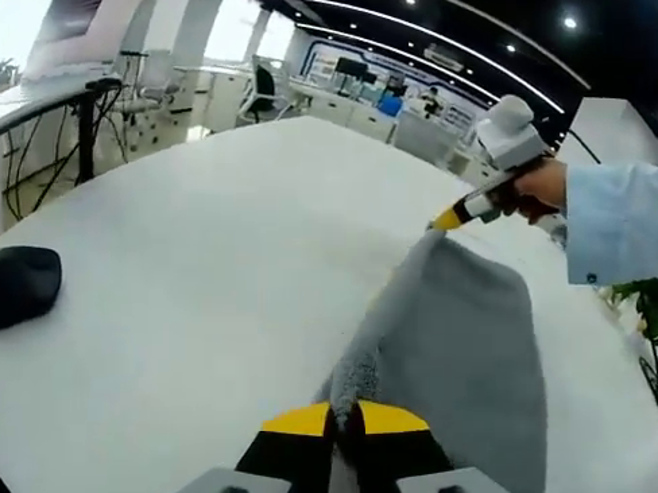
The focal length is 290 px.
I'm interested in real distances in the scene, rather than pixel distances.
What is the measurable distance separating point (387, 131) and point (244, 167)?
8.086 ft

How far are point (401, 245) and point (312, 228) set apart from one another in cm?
11.9

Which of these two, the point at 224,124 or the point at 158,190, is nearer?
the point at 158,190

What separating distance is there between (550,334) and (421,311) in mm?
249

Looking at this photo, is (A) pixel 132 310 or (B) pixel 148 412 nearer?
(B) pixel 148 412

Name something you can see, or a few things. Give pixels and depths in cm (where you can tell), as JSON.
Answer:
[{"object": "black mouse", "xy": [15, 286]}, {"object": "grey towel", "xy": [468, 352], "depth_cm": 21.9}]

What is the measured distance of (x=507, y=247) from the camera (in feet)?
1.796

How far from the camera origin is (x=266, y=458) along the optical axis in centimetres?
6.4

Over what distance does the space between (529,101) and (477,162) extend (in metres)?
3.935

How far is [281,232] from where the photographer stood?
299 mm

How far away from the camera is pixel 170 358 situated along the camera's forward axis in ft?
0.481

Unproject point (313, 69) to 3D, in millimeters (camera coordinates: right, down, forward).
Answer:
(-472, -4373, 6090)

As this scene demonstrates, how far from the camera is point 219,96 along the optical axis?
2.981 meters

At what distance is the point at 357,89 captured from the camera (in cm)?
529.6

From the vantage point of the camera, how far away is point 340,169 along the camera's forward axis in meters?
0.556

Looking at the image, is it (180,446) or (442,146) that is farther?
(442,146)

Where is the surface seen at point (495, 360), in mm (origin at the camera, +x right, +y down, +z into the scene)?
(155, 104, 219)

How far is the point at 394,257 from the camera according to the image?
13.01 inches
